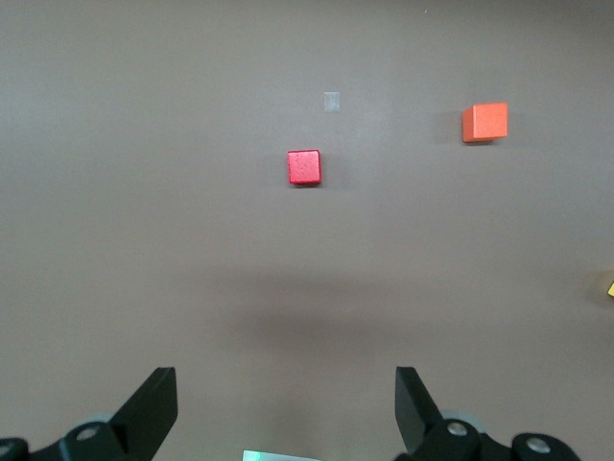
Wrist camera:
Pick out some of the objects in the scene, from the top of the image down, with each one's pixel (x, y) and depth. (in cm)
1. clear tape piece: [332, 103], 60.0 cm
2. orange cube: [481, 122], 54.5 cm
3. red cube: [304, 165], 56.9 cm

